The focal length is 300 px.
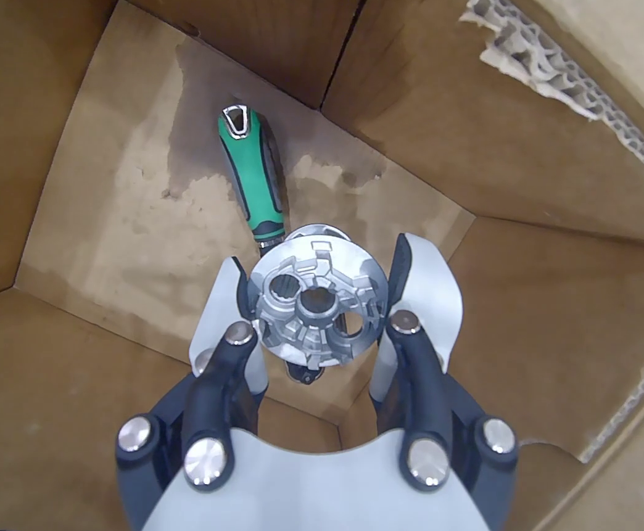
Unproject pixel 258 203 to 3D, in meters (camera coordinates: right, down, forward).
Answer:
(-0.042, -0.038, 0.189)

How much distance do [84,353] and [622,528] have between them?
11.50 inches

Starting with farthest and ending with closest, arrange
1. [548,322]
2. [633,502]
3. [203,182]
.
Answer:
1. [203,182]
2. [548,322]
3. [633,502]

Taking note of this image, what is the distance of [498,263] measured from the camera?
19.2 centimetres

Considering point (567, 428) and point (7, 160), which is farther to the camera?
point (7, 160)

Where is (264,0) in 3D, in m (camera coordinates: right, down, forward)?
(-0.021, -0.096, 0.098)

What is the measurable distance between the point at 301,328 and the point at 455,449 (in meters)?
0.063

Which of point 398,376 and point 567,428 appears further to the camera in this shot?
point 567,428

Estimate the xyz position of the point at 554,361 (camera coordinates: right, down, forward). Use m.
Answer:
(0.107, 0.045, 0.134)

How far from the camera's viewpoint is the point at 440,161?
0.160 metres

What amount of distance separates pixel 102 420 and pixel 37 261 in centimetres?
12.7

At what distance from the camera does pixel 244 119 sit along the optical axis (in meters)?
0.173

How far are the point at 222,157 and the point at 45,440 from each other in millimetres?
182

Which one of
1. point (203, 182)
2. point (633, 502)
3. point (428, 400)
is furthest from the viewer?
point (203, 182)

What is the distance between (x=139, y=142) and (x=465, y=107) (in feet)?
0.653

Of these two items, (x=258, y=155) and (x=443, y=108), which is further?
(x=258, y=155)

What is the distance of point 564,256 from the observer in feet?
0.488

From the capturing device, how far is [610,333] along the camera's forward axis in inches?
4.54

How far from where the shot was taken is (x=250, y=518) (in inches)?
2.10

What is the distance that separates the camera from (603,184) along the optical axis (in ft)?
0.298

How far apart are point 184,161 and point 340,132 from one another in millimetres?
108

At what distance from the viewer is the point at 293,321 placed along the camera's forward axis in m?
0.116

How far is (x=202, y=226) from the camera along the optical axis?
21.2 cm
